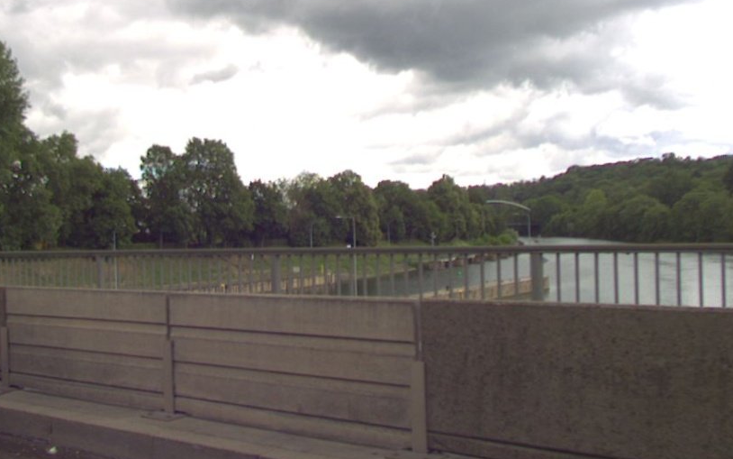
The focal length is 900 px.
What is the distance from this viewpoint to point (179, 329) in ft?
20.8

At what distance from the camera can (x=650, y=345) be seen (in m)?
4.53

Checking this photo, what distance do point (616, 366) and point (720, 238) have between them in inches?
67.4

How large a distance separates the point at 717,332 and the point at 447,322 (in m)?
1.40

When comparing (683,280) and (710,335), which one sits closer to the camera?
(710,335)

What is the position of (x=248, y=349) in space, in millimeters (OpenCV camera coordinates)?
(-796, 780, 5959)

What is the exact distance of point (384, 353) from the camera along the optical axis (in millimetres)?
5361

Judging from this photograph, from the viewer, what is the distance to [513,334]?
16.1 ft

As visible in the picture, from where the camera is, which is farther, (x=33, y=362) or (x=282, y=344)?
(x=33, y=362)

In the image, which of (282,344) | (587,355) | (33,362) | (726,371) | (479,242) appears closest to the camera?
(726,371)

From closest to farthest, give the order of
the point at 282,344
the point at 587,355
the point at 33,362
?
the point at 587,355
the point at 282,344
the point at 33,362

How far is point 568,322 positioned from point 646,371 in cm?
45

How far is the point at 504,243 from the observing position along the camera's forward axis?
6.62 meters

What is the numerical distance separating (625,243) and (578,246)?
0.32 meters

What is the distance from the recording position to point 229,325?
6.11m

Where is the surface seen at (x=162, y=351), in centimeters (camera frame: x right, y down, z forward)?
(-149, 86, 640)

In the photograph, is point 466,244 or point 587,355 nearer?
point 587,355

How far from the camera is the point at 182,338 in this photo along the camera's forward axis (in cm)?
630

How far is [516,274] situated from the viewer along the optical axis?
6.56m

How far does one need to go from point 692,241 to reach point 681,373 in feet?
5.35

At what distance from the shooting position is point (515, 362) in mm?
4921

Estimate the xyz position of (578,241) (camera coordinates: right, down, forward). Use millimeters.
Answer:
(1412, 78, 6327)

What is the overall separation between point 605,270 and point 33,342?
455cm
